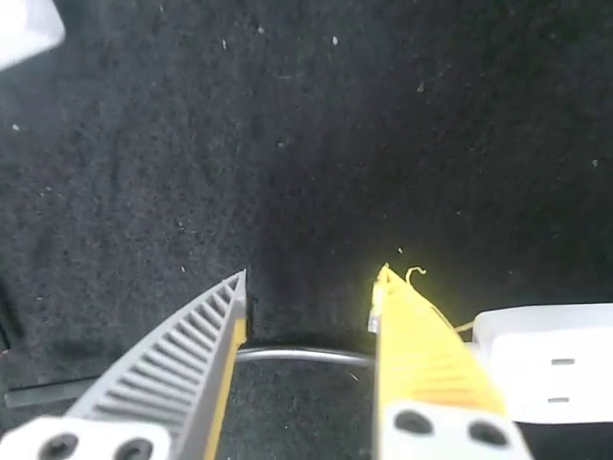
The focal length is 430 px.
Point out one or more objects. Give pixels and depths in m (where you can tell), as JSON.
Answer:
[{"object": "white outlet block", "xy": [551, 359], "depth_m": 0.116}, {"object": "black cable", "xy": [302, 356]}]

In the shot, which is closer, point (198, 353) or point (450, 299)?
point (198, 353)

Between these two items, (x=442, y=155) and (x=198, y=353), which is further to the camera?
(x=442, y=155)

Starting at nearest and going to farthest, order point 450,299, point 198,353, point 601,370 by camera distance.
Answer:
point 198,353 < point 601,370 < point 450,299

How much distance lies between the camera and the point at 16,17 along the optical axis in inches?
4.29

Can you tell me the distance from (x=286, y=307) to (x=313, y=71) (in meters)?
0.07

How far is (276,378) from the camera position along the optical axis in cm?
14.2

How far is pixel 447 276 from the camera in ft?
0.44

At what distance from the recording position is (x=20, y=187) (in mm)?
131

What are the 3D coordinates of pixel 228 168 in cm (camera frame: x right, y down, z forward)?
(-2.0, -1.6, 12.9)

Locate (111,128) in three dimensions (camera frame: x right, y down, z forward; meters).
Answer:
(-0.053, -0.027, 0.127)

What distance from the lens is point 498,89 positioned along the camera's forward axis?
124 mm

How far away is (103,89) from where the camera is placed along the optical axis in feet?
0.41

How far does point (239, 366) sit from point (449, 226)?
0.260 feet

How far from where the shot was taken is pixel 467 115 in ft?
0.41

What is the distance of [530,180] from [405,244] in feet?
0.13

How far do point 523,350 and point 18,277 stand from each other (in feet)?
0.49

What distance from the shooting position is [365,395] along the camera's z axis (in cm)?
14.3
